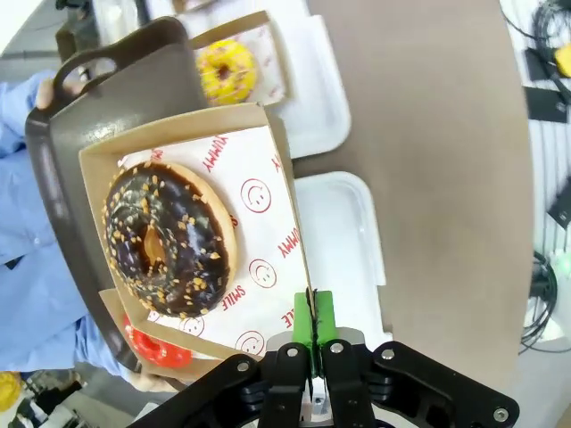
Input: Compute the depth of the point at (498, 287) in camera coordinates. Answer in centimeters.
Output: 43.7 cm
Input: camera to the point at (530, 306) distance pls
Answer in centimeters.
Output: 54.2 cm
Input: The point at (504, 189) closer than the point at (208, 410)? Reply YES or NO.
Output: NO
